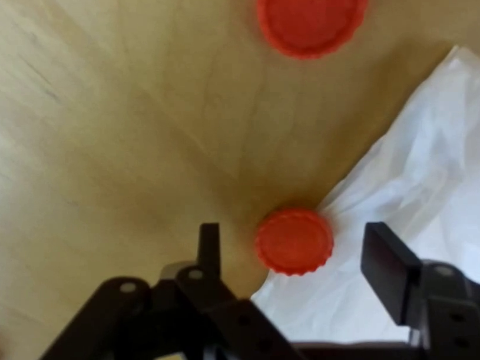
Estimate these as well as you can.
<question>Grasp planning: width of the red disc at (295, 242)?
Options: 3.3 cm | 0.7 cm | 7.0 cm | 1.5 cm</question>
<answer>3.3 cm</answer>
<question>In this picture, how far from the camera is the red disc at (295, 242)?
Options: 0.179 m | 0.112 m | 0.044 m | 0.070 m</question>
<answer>0.179 m</answer>
